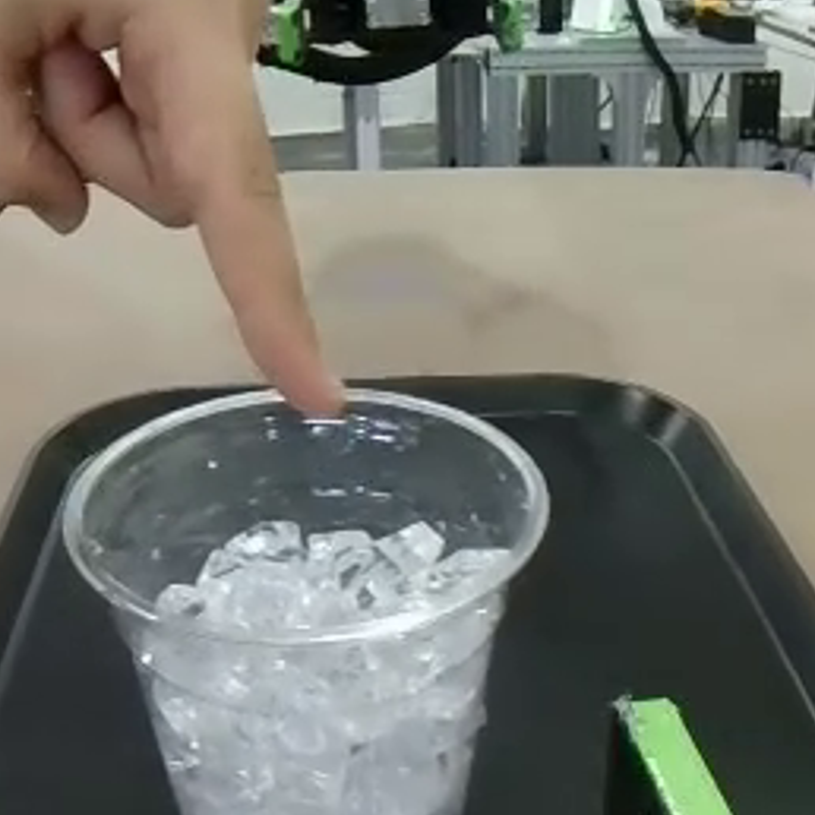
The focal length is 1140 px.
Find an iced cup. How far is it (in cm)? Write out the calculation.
Pixel: (301, 573)
Edges: (155, 728), (506, 585)
Size in pixels = sqrt((506 - 155)^2 + (728 - 585)^2) = 379 px
True size: about 7.4 cm
Depth = focal length * true size / size in pixels = 1140 * 7.4 / 379 = 22.3 cm
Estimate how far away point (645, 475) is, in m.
0.43
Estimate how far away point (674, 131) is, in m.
2.30
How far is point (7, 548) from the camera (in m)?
0.38
